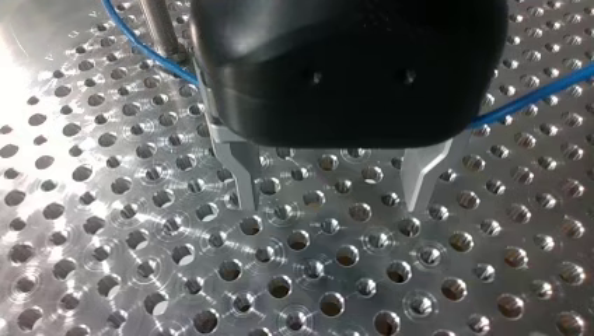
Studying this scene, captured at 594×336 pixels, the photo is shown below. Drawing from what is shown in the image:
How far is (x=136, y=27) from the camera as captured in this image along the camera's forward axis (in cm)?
24.3

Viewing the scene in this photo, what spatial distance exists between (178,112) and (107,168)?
0.04 m

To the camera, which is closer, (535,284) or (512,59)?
(535,284)

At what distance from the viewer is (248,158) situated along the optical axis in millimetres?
142

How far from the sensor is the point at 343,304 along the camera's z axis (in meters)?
0.15

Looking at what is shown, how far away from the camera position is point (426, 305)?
0.508 ft

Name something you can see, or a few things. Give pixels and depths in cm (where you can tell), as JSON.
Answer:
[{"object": "cable", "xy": [153, 55]}, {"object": "upright post", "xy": [160, 32], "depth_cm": 20.9}]

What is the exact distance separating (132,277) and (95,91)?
106mm

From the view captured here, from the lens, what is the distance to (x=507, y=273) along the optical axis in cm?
15.9

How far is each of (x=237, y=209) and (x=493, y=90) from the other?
138 millimetres

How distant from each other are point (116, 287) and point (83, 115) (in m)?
0.09

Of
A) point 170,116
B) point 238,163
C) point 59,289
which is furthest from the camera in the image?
point 170,116

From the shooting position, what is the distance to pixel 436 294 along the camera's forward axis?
15.5cm

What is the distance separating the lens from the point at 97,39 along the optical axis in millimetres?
238

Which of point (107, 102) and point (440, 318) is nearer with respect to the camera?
point (440, 318)

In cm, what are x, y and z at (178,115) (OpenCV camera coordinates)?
(-6.0, -3.2, 20.6)

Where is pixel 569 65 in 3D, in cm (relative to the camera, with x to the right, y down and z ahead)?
(14.0, -6.1, 22.3)

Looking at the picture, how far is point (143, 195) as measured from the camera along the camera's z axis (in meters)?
0.18
